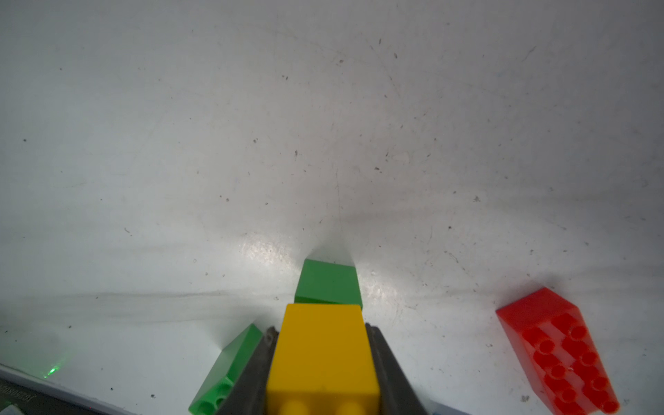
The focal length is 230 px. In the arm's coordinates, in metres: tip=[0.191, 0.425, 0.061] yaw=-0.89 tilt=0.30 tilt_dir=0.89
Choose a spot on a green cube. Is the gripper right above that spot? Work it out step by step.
Green cube: pixel (328, 284)
Spot straight below the gripper: (330, 282)
Gap right in the image ≈ 0.000 m
Gap up in the image ≈ 0.009 m
Image right, in the arm's axes = (cos(yaw), sin(yaw)) = (cos(-0.89), sin(-0.89)) = (0.629, -0.777)
Image up, in the arm's axes = (-sin(yaw), cos(yaw)) = (0.777, 0.629)
Move = gap right × image right + gap up × image up = 0.000 × (0.629, -0.777) + 0.009 × (0.777, 0.629) = (0.007, 0.006) m
New position = tip + move = (0.191, 0.425) + (0.007, 0.006) = (0.198, 0.431) m
Length of the move = √(0.007² + 0.006²) = 0.009 m
Lined up (within 0.02 m)? 0.009 < 0.02, so yes
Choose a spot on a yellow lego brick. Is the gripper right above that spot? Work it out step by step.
Yellow lego brick: pixel (321, 381)
Spot straight below the gripper: (330, 282)
Gap right in the image ≈ 0.001 m
Gap up in the image ≈ 0.011 m (measured in the arm's xy plane; from this camera angle, the point appears below the landing spot)
Image right, in the arm's axes = (cos(yaw), sin(yaw)) = (cos(-0.89), sin(-0.89)) = (0.629, -0.777)
Image up, in the arm's axes = (-sin(yaw), cos(yaw)) = (0.777, 0.629)
Move = gap right × image right + gap up × image up = 0.001 × (0.629, -0.777) + 0.011 × (0.777, 0.629) = (0.009, 0.006) m
New position = tip + move = (0.191, 0.425) + (0.009, 0.006) = (0.200, 0.431) m
Length of the move = √(0.009² + 0.006²) = 0.011 m
Lined up (within 0.02 m)? 0.011 < 0.02, so yes
